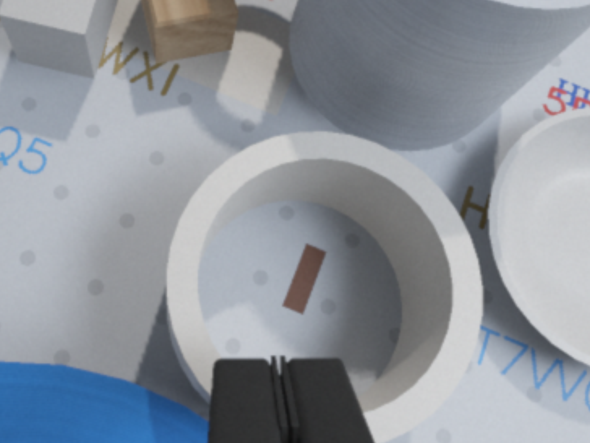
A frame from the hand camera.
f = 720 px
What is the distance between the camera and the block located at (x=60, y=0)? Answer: Roughly 23.4 centimeters.
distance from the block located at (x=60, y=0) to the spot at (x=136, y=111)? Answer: Roughly 5.0 centimeters.
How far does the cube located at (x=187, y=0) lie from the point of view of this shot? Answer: Roughly 24.7 centimeters.
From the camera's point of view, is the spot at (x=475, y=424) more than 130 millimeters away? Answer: Yes.
